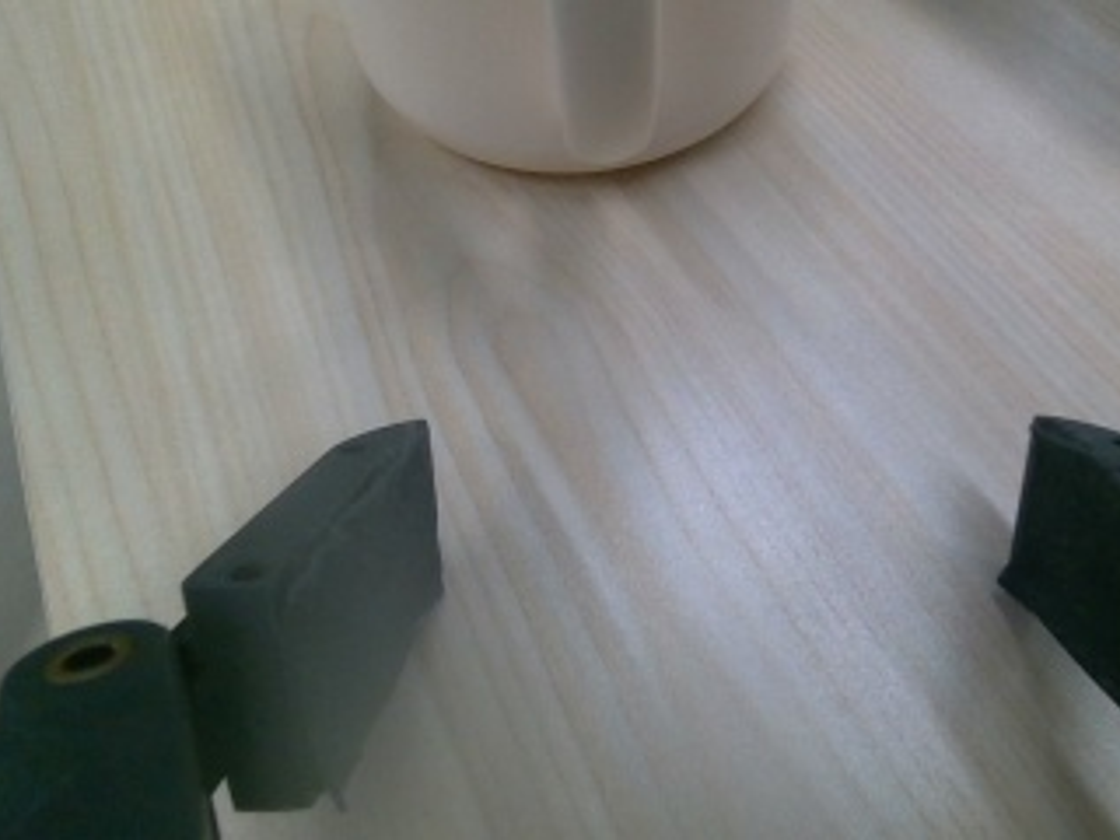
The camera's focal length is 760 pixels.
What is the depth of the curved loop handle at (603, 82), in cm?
9.2
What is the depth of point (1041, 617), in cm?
9.3
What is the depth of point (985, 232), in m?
0.131
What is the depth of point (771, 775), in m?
0.090
